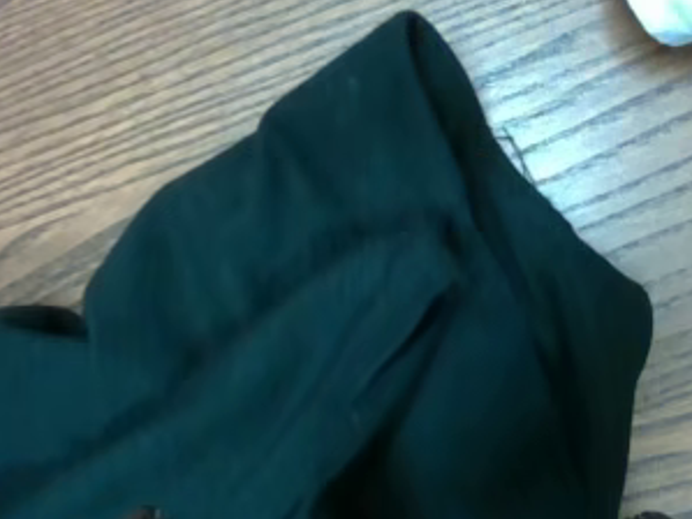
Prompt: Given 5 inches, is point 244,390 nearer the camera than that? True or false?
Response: false

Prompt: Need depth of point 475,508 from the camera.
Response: 219 millimeters

